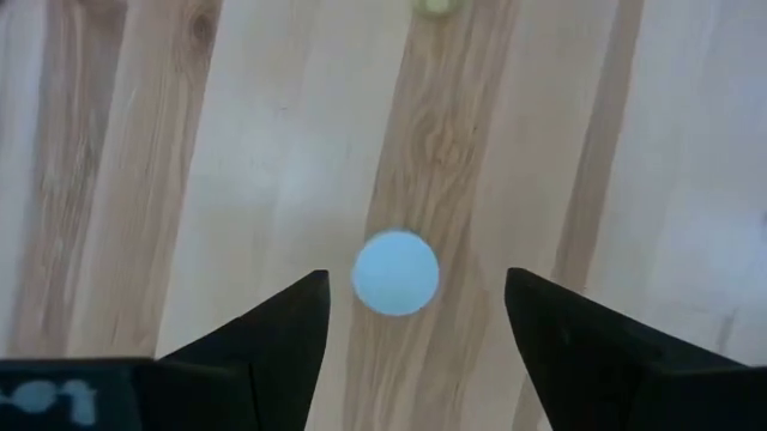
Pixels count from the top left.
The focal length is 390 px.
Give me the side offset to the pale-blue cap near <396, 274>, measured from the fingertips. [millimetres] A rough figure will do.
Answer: 7 left
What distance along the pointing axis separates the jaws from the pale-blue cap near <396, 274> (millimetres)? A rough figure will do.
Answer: 13
